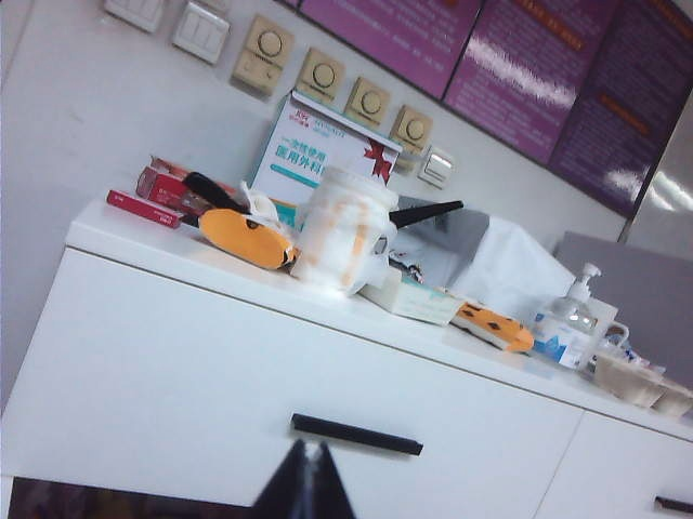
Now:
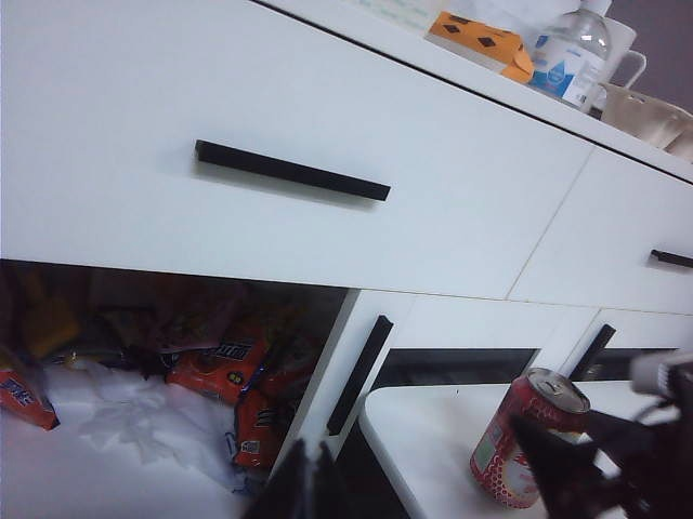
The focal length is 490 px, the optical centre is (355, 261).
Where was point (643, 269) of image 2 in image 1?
[649, 514]
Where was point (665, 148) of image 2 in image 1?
[651, 407]
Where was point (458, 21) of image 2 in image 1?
[473, 308]
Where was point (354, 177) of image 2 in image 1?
[396, 436]
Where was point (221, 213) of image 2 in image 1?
hidden
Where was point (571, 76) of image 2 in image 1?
[564, 347]
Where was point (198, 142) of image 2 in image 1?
[294, 415]
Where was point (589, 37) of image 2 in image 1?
[576, 317]
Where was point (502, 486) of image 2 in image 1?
out of view
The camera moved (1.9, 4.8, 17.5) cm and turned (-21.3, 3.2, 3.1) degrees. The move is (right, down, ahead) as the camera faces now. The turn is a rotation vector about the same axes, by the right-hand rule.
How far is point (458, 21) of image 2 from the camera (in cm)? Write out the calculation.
Match in image 1: (473, 308)
Lens distortion: small
Corrected for the turn = (473, 308) rotated by (21.3, -3.2, -3.1) degrees = (445, 117)
Parallax in y = 117 - 21 = 96 px
Pixels from centre = 117 - 261 = -144 px
Depth = (focal length * move down - pixels from centre * move ahead) / parallax = (490 * 4.8 - (-144) * 17.5) / 96 = (2352 - (-2520)) / 96 = 4872 / 96 = 50.8 cm
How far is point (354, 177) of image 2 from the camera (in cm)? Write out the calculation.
Match in image 1: (396, 436)
Lens distortion: small
Corrected for the turn = (396, 436) rotated by (21.3, -3.2, -3.1) degrees = (371, 245)
Parallax in y = 245 - 177 = 68 px
Pixels from centre = 245 - 261 = -16 px
Depth = (focal length * move down - pixels from centre * move ahead) / parallax = (490 * 4.8 - (-16) * 17.5) / 68 = (2352 - (-280)) / 68 = 2632 / 68 = 38.7 cm
